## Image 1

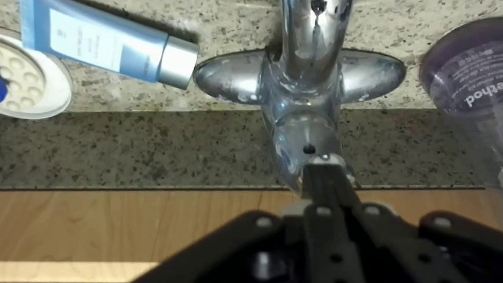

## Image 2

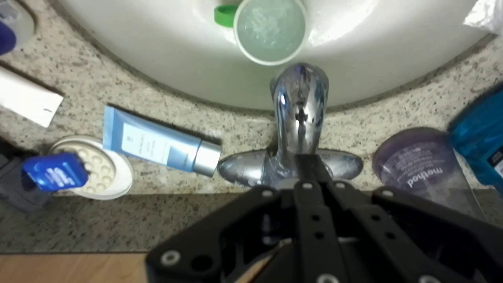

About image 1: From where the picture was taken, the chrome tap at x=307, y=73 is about 23.2 centimeters away.
